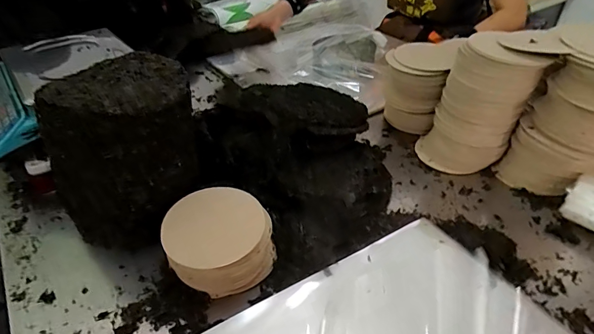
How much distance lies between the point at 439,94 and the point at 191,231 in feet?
1.82

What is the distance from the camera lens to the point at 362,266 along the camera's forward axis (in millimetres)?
580

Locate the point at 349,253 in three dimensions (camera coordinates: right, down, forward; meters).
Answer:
(0.080, 0.132, 0.591)

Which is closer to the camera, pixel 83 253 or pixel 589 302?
pixel 589 302

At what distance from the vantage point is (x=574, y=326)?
51.1 centimetres

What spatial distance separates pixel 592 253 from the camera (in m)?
0.61

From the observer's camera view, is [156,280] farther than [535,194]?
No

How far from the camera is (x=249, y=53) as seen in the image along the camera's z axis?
118.6cm

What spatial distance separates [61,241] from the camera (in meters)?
0.64

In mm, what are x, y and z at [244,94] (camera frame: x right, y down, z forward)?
(-117, -160, 862)

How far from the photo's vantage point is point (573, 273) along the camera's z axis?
0.58 m

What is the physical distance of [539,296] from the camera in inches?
21.60

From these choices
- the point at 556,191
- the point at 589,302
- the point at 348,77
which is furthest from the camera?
the point at 348,77

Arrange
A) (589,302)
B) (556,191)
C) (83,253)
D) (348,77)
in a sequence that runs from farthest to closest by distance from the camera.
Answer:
(348,77)
(556,191)
(83,253)
(589,302)

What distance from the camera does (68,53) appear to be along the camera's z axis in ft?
2.96

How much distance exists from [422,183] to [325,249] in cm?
27.7

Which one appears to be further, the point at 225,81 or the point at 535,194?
the point at 225,81

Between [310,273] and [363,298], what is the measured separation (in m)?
0.08

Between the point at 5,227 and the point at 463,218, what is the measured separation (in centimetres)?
78.2

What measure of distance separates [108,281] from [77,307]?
5.2cm

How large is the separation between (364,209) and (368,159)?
0.11m

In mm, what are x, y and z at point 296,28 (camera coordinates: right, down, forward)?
(-1, -500, 1405)

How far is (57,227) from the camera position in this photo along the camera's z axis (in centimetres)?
65.4
